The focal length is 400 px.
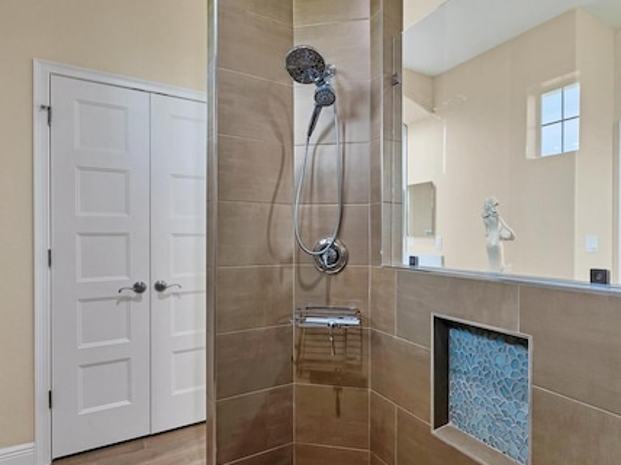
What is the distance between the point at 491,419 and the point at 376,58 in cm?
158

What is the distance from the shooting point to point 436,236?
1.97m

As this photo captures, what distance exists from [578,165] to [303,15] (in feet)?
6.01

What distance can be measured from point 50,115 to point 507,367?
8.52 ft

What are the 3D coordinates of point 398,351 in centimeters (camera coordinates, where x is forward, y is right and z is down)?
(166, 38, 51)

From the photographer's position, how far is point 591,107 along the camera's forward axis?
218cm

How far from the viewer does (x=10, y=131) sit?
91.8 inches

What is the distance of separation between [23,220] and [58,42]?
3.28 feet

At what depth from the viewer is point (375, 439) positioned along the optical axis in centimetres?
180

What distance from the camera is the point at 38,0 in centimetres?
237

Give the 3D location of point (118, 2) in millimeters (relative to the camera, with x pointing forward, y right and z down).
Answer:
(2546, -1115, -1377)

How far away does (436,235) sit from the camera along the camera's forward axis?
198 centimetres

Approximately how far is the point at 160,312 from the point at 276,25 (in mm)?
1833

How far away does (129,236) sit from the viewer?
2.58m

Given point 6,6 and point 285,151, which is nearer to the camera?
point 285,151

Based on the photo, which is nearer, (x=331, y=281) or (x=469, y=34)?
(x=331, y=281)

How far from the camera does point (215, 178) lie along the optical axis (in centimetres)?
182

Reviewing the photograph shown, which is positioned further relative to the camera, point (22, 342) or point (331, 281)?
point (22, 342)

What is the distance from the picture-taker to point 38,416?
2.37 meters

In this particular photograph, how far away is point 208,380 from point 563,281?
5.09 ft

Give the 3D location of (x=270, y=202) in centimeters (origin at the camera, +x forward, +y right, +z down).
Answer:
(192, -17, -14)
